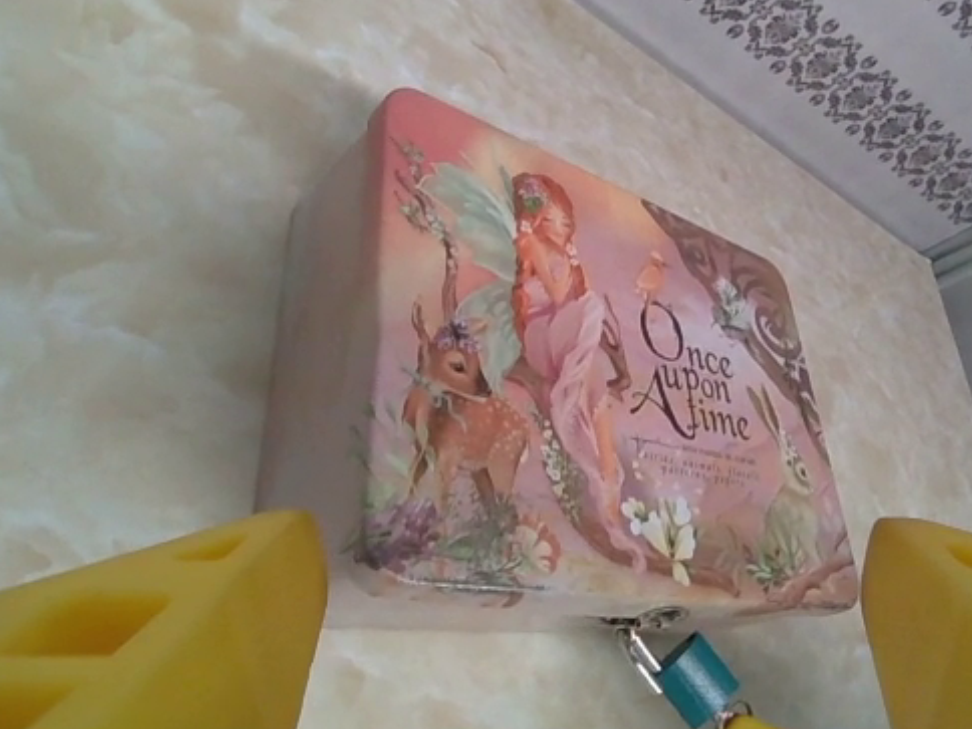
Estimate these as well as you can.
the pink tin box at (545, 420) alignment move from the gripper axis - left 1.6 cm, then down 9.2 cm
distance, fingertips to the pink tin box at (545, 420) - 17.6 cm
